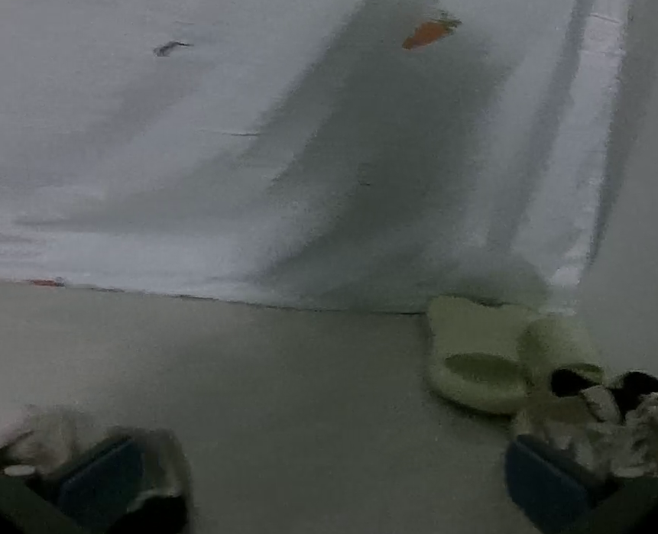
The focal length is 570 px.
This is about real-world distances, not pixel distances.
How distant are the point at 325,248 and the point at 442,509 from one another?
0.380 meters

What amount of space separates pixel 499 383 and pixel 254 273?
33.9cm

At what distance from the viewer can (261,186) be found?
0.689 metres

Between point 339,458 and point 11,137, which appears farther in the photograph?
point 11,137

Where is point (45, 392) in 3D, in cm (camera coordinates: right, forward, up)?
(-27.5, 49.2, -12.0)

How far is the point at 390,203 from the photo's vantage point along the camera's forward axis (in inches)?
28.15

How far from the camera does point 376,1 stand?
0.609 metres

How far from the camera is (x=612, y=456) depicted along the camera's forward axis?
0.409 metres

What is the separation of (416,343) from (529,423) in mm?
239

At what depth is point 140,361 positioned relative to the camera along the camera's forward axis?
0.575 meters

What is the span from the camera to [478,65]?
0.652 m

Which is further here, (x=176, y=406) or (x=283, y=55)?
(x=283, y=55)

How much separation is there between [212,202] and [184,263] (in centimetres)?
9.1

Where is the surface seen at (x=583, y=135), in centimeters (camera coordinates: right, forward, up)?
(31.6, 64.3, 16.5)

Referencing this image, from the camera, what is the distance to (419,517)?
1.429ft

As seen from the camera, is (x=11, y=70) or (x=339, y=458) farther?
(x=11, y=70)

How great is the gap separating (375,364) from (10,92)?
550 millimetres

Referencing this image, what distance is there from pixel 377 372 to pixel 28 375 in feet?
1.250

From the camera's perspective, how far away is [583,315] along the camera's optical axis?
27.82 inches

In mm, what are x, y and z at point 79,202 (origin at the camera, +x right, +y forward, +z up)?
(-312, 660, 83)

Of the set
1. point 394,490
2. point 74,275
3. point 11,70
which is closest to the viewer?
point 394,490

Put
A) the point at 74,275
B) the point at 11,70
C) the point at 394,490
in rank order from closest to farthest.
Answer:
1. the point at 394,490
2. the point at 11,70
3. the point at 74,275

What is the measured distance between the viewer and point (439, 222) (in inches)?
28.65
